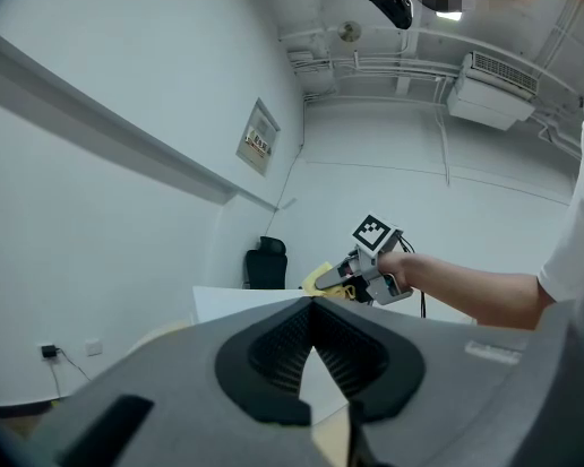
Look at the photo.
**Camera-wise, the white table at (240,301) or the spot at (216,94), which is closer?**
the white table at (240,301)

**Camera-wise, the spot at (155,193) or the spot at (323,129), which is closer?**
the spot at (155,193)

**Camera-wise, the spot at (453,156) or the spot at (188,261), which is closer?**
the spot at (188,261)

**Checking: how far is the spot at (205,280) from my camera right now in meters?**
1.29m

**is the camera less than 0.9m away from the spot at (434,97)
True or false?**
false

